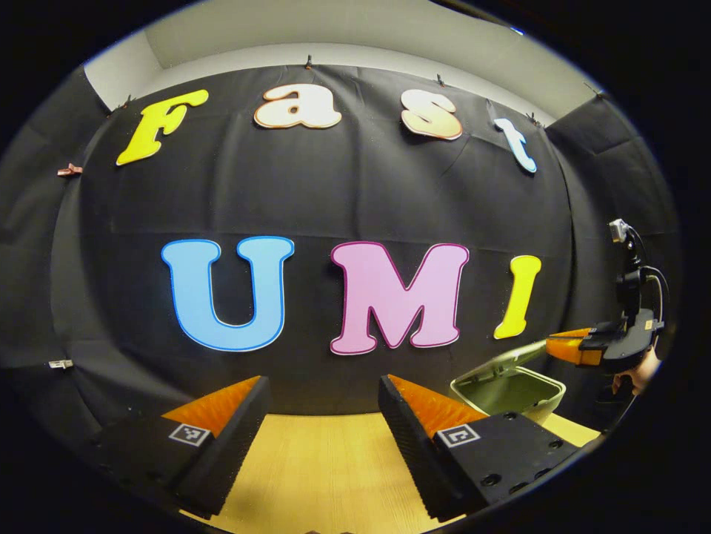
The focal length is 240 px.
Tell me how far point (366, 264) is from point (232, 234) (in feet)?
1.054

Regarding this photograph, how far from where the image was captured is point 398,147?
0.553m

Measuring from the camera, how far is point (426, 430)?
73 millimetres

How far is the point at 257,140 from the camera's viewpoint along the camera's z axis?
1.637ft

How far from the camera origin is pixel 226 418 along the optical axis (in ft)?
0.240

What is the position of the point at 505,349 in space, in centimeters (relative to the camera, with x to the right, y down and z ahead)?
(50.5, 29.6, 62.3)

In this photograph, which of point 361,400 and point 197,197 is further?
point 361,400

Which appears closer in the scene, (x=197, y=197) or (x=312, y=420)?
(x=197, y=197)

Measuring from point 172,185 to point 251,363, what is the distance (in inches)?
22.94

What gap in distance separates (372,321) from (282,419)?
1.560ft

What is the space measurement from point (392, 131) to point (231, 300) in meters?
0.651

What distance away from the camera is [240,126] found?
0.485m

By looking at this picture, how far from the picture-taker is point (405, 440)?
78 millimetres

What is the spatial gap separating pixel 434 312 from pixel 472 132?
644 millimetres

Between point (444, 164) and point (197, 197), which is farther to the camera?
point (444, 164)

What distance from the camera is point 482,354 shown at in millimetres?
605

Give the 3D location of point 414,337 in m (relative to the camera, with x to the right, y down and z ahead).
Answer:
(0.157, 0.205, 0.578)

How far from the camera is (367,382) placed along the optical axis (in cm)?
57.7

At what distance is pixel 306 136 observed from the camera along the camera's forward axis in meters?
0.518

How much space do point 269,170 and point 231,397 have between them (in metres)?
0.559

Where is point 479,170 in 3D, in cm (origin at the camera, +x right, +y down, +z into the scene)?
(37.3, -31.5, 57.5)
